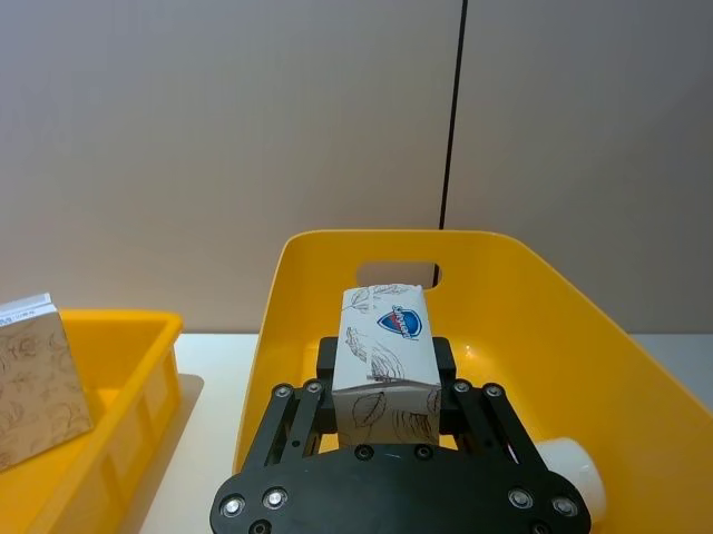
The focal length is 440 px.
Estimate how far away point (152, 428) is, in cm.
29.4
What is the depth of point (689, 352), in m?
0.44
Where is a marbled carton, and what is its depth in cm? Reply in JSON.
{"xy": [386, 354], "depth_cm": 15.4}
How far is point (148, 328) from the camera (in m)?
0.33
